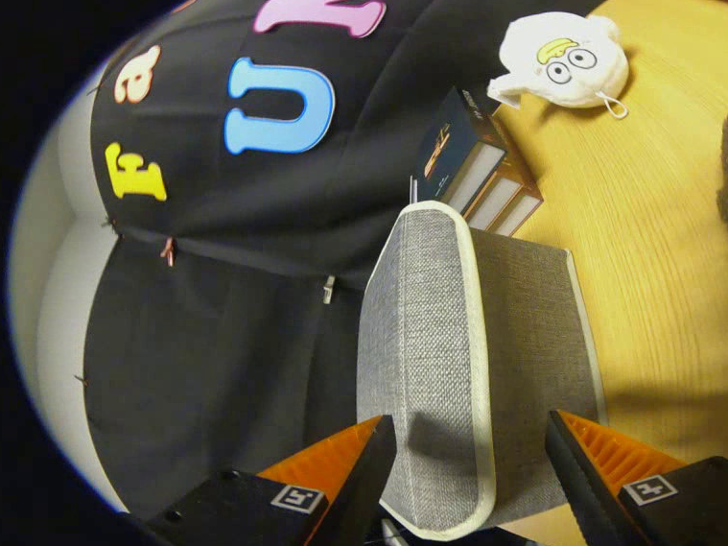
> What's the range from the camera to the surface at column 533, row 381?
approx. 7.4 inches
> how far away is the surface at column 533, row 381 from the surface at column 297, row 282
approx. 43.4 inches
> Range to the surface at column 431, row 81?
approx. 23.0 inches
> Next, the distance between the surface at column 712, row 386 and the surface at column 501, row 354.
approx. 6.6 inches
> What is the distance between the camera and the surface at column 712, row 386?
approx. 3.8 inches
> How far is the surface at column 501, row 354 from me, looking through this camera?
approx. 7.5 inches
